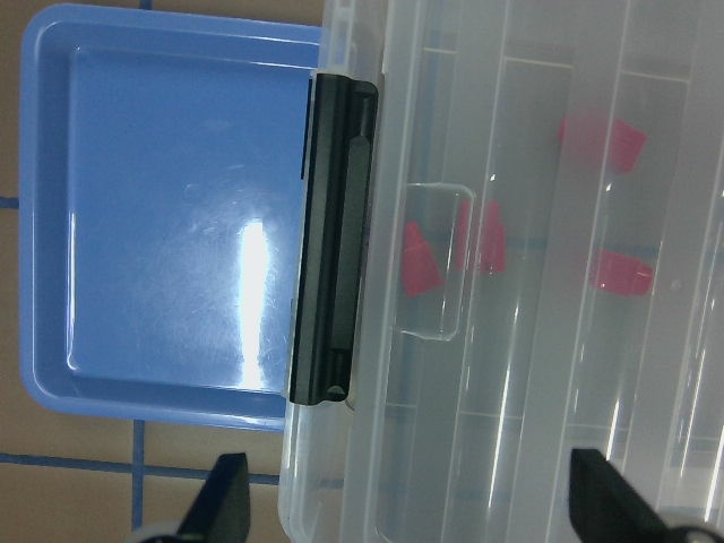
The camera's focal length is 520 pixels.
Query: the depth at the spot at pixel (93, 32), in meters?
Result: 0.412 meters.
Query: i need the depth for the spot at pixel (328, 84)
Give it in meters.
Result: 0.265 meters.
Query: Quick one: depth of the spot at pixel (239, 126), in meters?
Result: 0.438 meters.
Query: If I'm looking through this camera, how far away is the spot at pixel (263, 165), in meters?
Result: 0.442 meters.
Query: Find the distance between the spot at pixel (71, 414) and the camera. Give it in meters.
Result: 0.476 meters.
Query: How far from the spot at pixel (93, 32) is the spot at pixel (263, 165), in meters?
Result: 0.165 meters.
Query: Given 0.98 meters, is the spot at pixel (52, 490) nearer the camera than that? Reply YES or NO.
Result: YES.
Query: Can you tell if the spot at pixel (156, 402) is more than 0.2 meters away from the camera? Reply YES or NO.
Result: YES.
